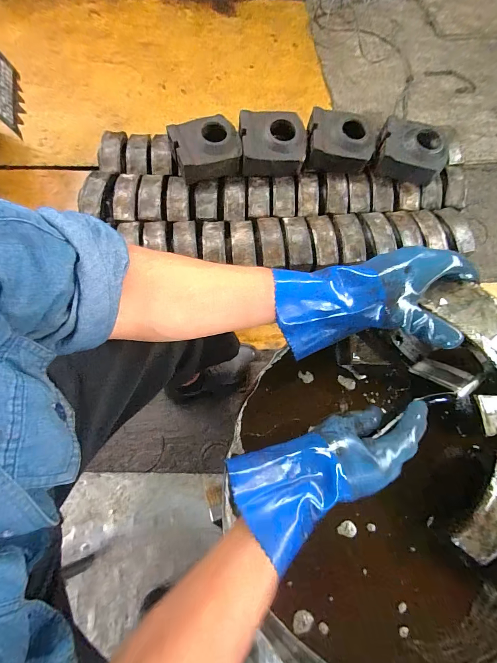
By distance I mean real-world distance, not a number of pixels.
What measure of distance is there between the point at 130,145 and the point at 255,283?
0.914 meters

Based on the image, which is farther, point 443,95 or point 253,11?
point 253,11

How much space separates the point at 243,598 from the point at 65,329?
269mm

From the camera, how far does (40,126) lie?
122.8 cm

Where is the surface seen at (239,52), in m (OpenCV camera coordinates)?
(-0.041, -1.271, 1.389)

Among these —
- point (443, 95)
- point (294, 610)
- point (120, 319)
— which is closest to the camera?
point (120, 319)

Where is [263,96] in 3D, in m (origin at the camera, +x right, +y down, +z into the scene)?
(0.065, -1.018, 1.320)

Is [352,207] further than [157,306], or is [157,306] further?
[352,207]

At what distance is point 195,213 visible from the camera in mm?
887

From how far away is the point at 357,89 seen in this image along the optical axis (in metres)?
1.318

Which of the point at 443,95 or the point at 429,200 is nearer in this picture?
the point at 429,200

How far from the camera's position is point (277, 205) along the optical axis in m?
0.908

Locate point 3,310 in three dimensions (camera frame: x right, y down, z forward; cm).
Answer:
(-17.6, -1.5, 21.9)

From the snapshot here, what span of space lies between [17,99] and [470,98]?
1.828m

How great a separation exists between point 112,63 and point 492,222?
1707 millimetres

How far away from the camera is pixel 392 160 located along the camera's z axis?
893 mm

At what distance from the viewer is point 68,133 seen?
1.229m

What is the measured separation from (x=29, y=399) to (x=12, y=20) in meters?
2.179

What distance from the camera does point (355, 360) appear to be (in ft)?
1.701

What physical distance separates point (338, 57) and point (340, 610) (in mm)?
1912

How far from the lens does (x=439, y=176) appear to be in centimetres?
91.2

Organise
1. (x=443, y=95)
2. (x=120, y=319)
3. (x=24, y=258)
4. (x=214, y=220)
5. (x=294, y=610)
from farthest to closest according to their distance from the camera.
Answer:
(x=443, y=95), (x=214, y=220), (x=294, y=610), (x=120, y=319), (x=24, y=258)

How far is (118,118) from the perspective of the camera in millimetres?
1255
